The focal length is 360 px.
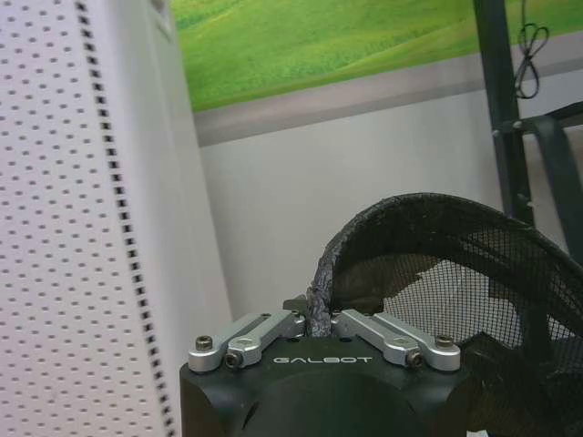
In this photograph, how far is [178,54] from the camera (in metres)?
0.610

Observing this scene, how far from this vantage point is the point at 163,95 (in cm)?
49.2

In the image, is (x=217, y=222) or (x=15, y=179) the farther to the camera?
(x=217, y=222)

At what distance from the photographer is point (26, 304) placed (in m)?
0.383

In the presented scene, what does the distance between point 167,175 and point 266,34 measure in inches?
22.14

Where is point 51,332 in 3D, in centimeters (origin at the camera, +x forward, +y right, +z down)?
(38.3, -25.8, 11.8)

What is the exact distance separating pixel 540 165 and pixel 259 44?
71.5 centimetres

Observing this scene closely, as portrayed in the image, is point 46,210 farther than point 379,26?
No

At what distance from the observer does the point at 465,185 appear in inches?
33.23

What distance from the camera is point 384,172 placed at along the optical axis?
854 mm

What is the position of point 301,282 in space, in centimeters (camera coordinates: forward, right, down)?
(88.6, 2.5, 14.6)

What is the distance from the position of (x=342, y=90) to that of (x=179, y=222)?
21.97 inches

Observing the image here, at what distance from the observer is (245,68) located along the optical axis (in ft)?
2.802

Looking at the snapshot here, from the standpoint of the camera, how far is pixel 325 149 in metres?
0.858

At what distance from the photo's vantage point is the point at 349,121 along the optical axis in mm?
850

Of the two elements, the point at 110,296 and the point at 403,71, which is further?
the point at 403,71

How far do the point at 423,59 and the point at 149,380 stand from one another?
84.2 centimetres

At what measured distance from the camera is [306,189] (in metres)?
0.869

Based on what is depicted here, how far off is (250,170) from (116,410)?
596mm

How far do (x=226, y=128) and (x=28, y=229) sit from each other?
559mm

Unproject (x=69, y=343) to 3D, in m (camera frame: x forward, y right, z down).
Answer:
(0.383, -0.239, 0.130)
